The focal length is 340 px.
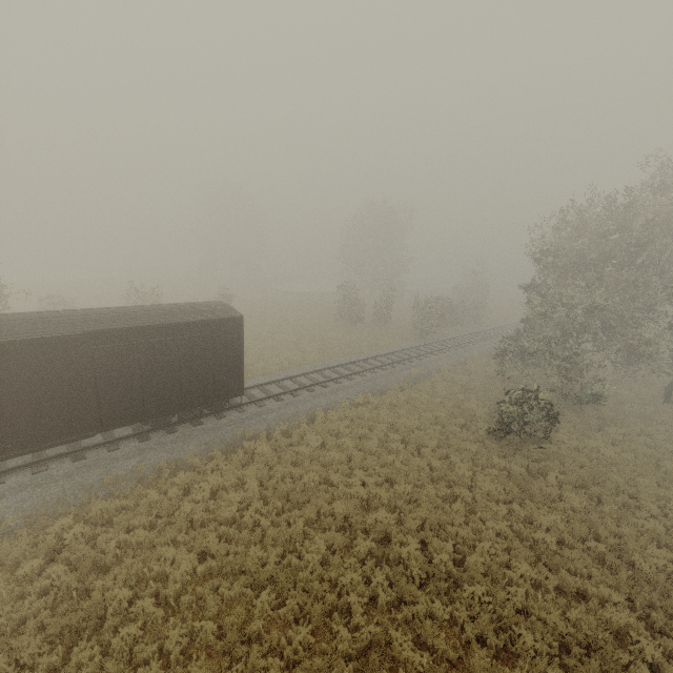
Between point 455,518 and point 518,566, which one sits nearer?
point 518,566

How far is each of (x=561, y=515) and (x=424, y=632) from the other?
21.5 feet

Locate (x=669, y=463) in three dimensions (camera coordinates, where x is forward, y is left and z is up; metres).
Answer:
(14.48, -14.33, -5.45)

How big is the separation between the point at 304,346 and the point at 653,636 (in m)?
23.3

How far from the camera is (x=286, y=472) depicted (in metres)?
12.6

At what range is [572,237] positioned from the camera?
19.8 meters

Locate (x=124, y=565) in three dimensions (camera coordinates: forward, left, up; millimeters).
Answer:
(8812, 5549, -5990)

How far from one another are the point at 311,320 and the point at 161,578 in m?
29.2

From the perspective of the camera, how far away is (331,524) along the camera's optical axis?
10367 mm

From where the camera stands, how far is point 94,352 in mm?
10906

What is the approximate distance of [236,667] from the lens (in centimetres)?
670

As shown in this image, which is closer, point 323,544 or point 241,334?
point 323,544

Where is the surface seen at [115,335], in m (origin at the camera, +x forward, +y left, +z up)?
(11.19, 7.36, 0.02)

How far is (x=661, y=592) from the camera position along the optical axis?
919cm

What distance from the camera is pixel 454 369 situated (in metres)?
24.9

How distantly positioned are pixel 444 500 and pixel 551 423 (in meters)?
6.97

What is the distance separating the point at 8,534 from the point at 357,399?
13.8 meters

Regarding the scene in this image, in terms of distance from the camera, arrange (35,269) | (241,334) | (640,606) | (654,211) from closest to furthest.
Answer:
(640,606) < (241,334) < (654,211) < (35,269)

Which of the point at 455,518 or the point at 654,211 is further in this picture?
the point at 654,211

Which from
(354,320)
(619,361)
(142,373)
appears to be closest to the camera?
(142,373)

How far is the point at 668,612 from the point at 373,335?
2525 centimetres
